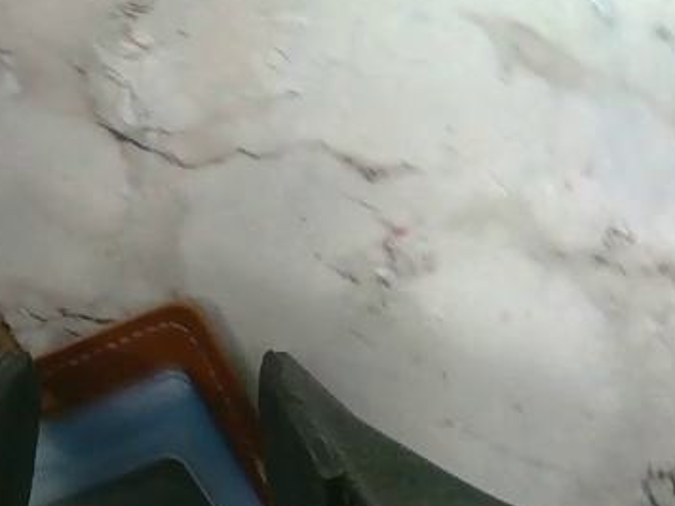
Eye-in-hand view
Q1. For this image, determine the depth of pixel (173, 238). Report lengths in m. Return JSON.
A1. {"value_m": 0.147}

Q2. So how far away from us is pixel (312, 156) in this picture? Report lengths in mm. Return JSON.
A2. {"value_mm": 140}

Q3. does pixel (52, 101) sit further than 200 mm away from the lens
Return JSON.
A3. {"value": false}

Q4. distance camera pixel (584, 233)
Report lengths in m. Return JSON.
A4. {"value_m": 0.139}

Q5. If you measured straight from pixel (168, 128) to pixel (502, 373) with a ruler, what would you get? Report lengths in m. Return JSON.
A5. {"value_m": 0.071}

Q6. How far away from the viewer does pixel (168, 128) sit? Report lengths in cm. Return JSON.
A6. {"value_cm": 14.1}

